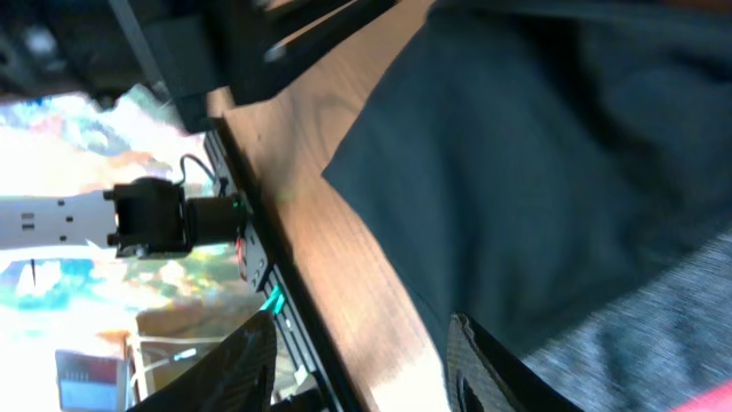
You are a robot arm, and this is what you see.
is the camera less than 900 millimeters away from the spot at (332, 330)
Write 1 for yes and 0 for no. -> 1
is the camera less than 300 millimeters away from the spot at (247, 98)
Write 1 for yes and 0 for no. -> 1
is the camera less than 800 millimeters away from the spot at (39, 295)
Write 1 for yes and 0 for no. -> 0
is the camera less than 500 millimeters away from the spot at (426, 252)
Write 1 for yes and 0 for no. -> 1
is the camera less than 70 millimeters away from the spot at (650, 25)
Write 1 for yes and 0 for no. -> 0
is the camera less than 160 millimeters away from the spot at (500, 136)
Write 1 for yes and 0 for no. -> 0
